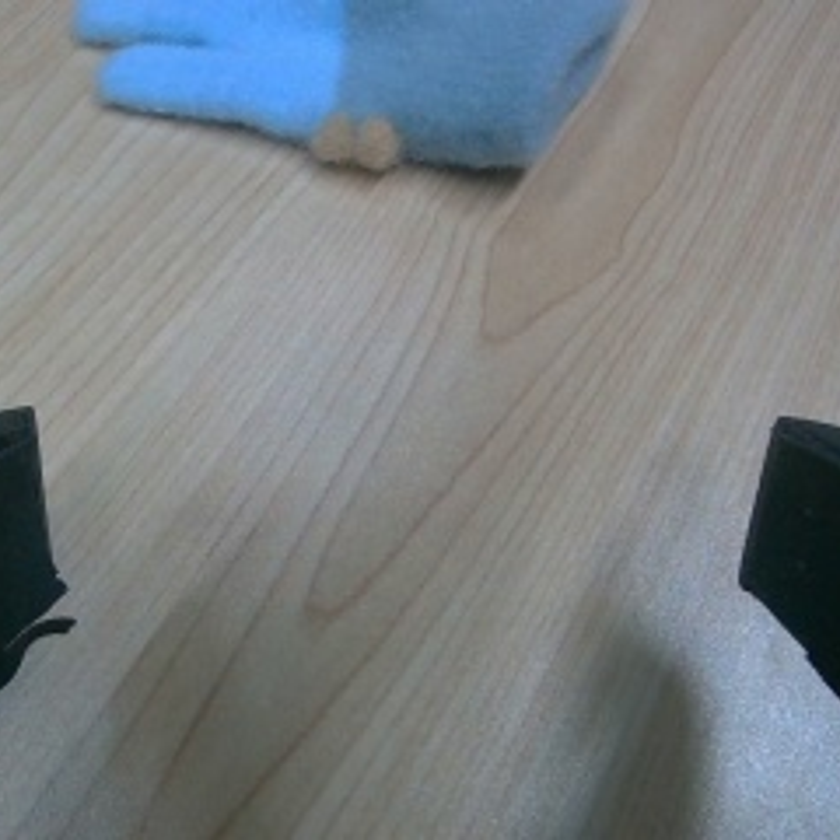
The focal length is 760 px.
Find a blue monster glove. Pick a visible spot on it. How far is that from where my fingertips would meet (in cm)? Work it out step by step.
Where the fingertips would meet: pixel (390, 471), depth: about 11.4 cm
Blue monster glove: pixel (379, 78), depth: about 15.8 cm
Ahead = object depth - fingertip depth = 15.8 - 11.4 = 4.4 cm
Right of the fingertips: about 0.2 cm
Down from the fingertips: about -7.9 cm
Total distance = sqrt(ahead^2 + right^2 + down^2) = sqrt(4.4^2 + 0.2^2 + (-7.9)^2) = 9.0 cm
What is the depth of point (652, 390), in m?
0.130
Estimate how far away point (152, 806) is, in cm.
10.1
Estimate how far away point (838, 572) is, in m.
0.077
